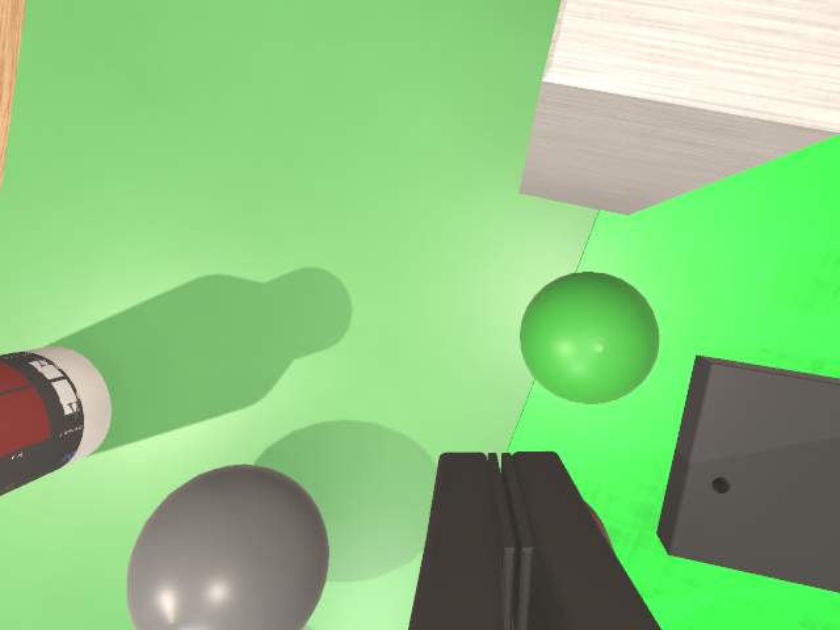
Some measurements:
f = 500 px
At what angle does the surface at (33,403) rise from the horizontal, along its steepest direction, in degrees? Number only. 90
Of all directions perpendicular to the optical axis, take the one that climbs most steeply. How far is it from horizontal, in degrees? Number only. 11
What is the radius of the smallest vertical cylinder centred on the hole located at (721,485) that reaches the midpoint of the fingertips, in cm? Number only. 8.1
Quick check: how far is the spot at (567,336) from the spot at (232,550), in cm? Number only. 12.1
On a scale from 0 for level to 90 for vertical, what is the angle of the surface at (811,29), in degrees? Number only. 0
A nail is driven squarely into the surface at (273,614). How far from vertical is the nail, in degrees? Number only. 50
